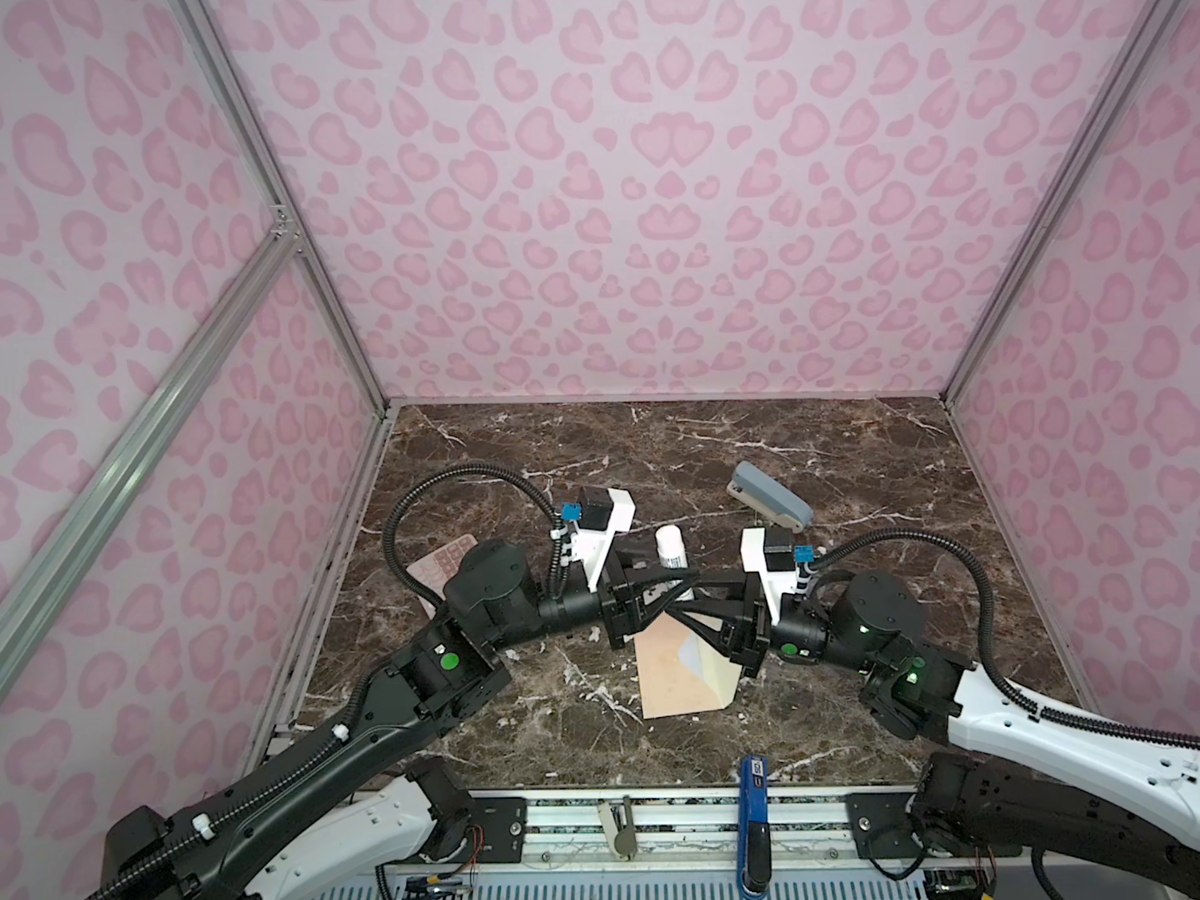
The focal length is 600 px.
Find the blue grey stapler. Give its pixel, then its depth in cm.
(749, 484), 103.2 cm
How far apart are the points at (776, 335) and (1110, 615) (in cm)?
68.8
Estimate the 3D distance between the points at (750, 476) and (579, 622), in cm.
55.0
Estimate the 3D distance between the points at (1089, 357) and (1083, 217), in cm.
21.2
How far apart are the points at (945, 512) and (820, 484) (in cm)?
21.5
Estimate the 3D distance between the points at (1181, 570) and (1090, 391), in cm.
28.5
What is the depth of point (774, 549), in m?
0.532
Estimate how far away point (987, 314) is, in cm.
109.7
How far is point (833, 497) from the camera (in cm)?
107.9
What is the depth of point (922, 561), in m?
0.991
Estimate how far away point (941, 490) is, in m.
1.084
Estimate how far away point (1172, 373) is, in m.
0.772
